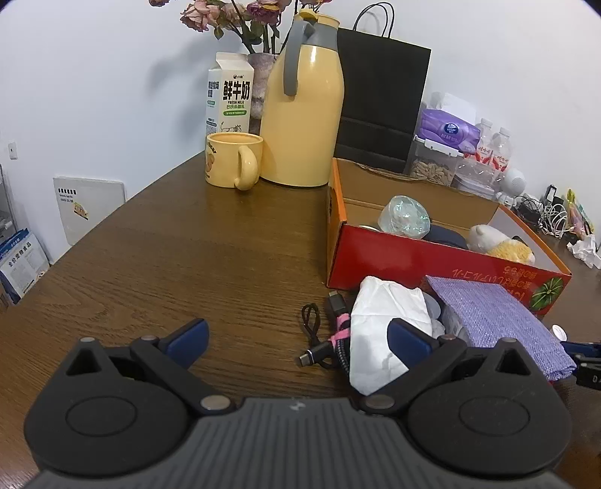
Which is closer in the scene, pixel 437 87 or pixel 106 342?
pixel 106 342

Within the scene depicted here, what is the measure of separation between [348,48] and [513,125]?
0.51 metres

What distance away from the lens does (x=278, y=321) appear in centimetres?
22.6

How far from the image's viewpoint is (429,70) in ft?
1.75

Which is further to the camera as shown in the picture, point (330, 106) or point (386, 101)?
point (386, 101)

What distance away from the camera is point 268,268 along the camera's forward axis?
0.932 feet

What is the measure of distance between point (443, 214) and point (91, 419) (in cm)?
51.6

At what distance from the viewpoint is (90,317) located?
18.8 cm

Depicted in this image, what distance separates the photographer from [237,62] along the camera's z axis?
0.46 metres

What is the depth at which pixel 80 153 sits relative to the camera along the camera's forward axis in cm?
73.5

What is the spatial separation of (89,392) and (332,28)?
526 mm

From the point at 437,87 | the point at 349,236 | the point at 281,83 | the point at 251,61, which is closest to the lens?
the point at 349,236

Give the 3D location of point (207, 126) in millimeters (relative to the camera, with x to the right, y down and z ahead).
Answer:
(-193, -264, 529)

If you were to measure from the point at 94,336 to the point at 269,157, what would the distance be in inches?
15.20

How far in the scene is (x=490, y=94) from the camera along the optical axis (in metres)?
0.53

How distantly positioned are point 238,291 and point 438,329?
6.98 inches

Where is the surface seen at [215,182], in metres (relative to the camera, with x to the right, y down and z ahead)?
(-0.137, -0.113, 0.438)

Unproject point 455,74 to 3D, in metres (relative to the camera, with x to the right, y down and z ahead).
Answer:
(0.395, -0.448, 0.523)

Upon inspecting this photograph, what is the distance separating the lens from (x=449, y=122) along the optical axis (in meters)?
0.48

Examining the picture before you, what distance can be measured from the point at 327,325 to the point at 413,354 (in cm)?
12.4

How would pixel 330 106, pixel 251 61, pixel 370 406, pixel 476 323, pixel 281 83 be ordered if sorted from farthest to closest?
pixel 251 61 → pixel 330 106 → pixel 281 83 → pixel 476 323 → pixel 370 406

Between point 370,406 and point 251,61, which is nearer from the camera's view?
point 370,406

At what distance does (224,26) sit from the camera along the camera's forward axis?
1.328 ft
